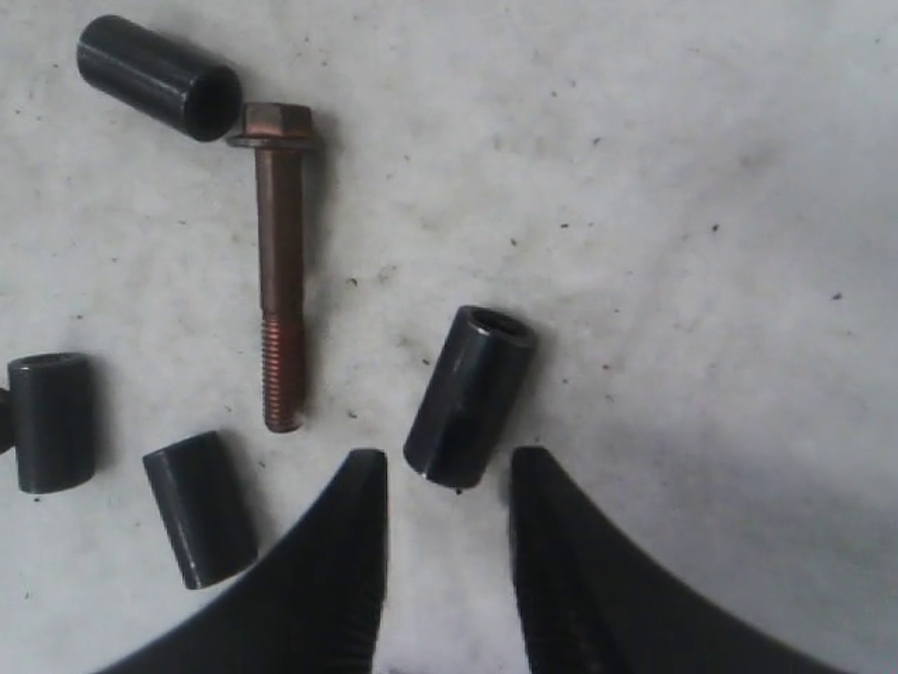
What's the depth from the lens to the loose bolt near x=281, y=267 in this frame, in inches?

Roughly 6in from the viewpoint.

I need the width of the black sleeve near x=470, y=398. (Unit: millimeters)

Something like 17mm.

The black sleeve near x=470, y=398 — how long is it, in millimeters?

Somewhere around 37mm.

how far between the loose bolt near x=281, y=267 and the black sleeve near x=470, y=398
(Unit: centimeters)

Looks like 5cm.

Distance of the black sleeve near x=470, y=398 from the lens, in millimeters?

Close to 133mm.

